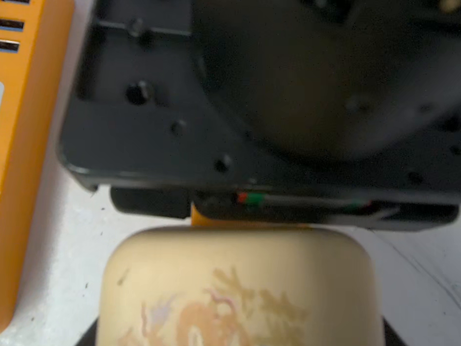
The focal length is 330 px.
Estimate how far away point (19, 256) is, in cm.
14.4
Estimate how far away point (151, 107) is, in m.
0.067
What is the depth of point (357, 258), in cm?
6.6
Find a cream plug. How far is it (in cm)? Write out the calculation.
Position in the image: (239, 334)
Edges: (98, 325), (382, 325)
Apparent size = 382 - 98 = 284 px
Physical size: about 5.5 cm
Distance from the camera = focal length * physical size / apparent size = 330 * 5.5 / 284 = 6.4 cm
